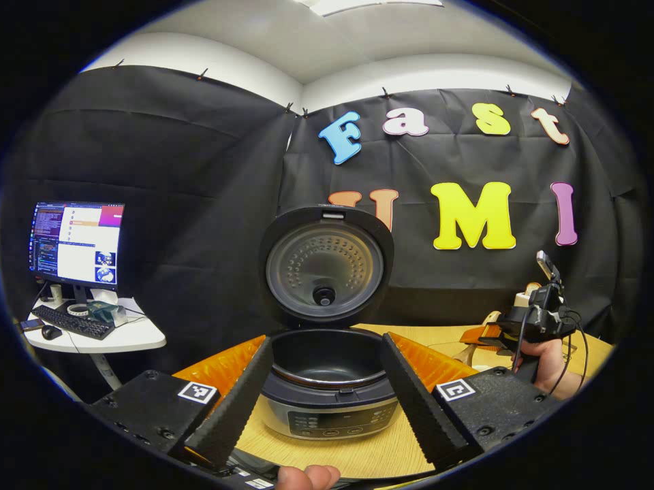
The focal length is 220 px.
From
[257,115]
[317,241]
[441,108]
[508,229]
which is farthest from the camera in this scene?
[257,115]

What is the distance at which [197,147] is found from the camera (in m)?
0.704

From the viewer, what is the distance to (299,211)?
0.279m

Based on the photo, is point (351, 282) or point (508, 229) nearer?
point (351, 282)

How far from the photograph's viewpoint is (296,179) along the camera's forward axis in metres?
1.017

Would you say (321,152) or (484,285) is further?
(321,152)

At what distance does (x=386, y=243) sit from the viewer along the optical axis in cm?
31.4

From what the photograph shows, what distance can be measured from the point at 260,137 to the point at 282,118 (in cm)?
23.5

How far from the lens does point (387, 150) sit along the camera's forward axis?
0.836m

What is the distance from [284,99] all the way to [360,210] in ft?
5.828

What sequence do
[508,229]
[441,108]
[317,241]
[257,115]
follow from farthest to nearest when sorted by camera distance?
1. [257,115]
2. [441,108]
3. [508,229]
4. [317,241]

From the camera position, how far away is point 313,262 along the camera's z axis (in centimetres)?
33.0

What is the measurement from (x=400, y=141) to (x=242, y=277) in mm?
969

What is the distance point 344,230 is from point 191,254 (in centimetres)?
74.2

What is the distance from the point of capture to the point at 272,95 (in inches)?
50.93

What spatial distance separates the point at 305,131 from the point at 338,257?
3.481ft

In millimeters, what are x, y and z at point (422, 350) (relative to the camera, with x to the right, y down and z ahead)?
(57, 72, 106)

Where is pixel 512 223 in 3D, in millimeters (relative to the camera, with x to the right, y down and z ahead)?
(646, -88, 546)

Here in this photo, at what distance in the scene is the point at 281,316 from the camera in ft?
1.137

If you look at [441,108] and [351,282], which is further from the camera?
[441,108]

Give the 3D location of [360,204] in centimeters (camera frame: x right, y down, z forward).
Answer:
(13.8, -19.3, 88.2)

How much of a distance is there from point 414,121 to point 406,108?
0.356 ft

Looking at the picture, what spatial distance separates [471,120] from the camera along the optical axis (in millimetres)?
615
